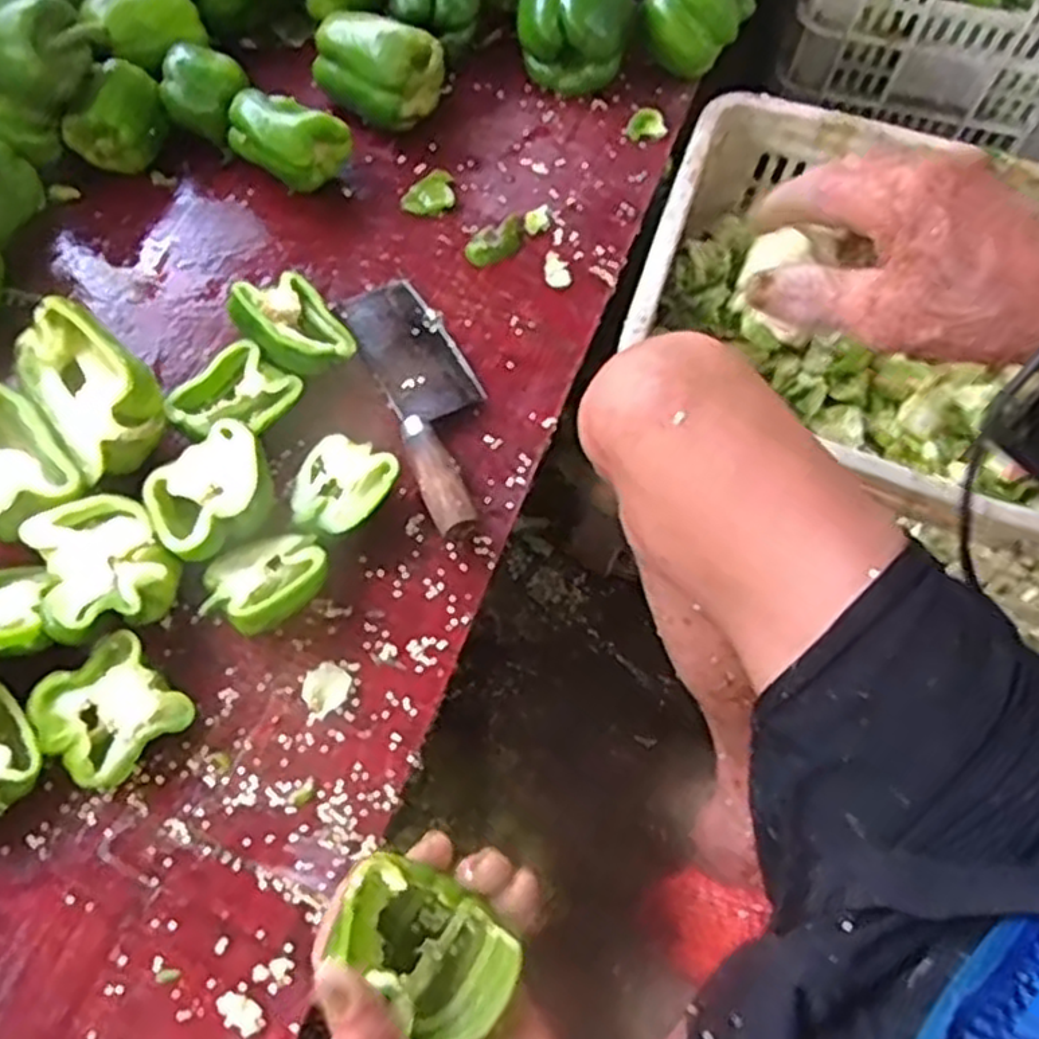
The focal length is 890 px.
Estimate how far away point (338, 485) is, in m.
0.574
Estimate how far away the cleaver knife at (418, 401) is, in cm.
62.3
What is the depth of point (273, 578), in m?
0.533
